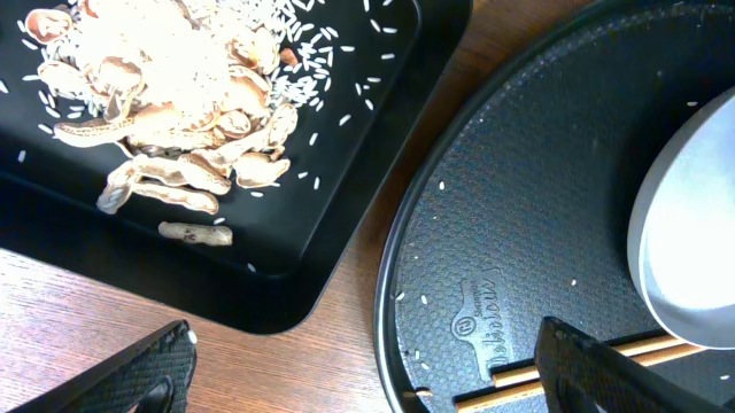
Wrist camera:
<question>do i go right to grab the round tray at [503, 257]?</question>
<answer>Yes.</answer>
<question>Estimate the straight-line distance from the gripper tips to the small black tray at [292, 225].</question>
<answer>Roughly 12.5 cm.</answer>
